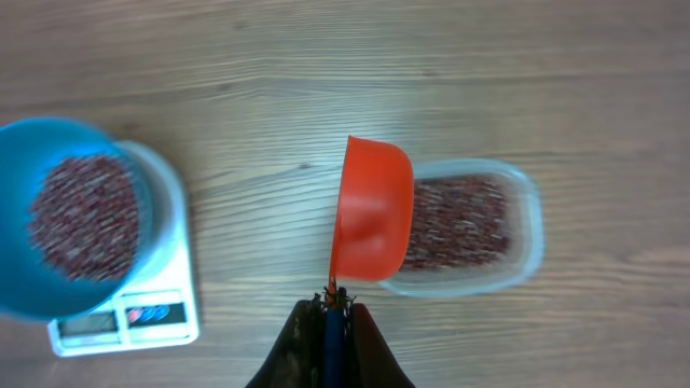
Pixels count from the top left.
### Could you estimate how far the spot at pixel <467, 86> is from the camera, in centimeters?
about 38.5 centimeters

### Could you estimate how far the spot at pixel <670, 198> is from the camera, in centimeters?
about 38.3 centimeters

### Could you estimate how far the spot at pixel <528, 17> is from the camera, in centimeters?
about 38.5 centimeters

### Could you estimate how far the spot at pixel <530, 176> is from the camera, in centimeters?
about 38.4 centimeters

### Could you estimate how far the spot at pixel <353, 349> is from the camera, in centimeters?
about 6.9 centimeters

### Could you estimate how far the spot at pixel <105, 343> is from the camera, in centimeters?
about 36.8 centimeters

